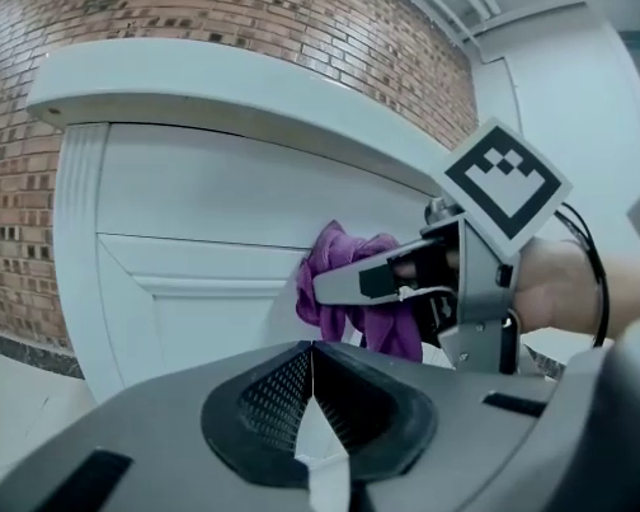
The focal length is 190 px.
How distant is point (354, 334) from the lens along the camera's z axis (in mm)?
238

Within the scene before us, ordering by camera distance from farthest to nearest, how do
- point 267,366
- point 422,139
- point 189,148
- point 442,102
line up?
1. point 442,102
2. point 422,139
3. point 189,148
4. point 267,366

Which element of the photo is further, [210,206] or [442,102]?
[442,102]

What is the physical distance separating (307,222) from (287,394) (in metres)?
0.137

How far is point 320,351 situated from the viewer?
0.096 meters

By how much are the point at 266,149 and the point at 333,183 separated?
0.070 meters

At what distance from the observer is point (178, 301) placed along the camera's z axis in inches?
5.54

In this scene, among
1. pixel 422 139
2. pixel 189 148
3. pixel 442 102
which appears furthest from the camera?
pixel 442 102

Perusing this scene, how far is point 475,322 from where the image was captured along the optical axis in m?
0.087

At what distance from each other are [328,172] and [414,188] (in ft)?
0.421

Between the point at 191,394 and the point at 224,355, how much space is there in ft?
0.461

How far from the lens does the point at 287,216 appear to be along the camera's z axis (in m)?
0.166

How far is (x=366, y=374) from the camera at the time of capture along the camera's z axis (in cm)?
7.2

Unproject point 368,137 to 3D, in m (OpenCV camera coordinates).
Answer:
(0.040, -0.094, 0.136)

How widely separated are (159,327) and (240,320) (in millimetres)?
76

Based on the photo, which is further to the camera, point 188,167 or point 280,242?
point 280,242

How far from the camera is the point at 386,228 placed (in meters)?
0.221

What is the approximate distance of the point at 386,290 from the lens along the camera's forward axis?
12.2 centimetres

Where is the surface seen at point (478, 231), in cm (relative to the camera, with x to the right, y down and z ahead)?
(8.0, -1.2, 8.2)

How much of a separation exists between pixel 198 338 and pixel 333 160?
8.45 inches

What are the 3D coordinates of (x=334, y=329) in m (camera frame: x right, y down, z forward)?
(0.013, 0.064, 0.160)

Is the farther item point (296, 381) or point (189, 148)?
point (189, 148)

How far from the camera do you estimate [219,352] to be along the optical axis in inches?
6.54
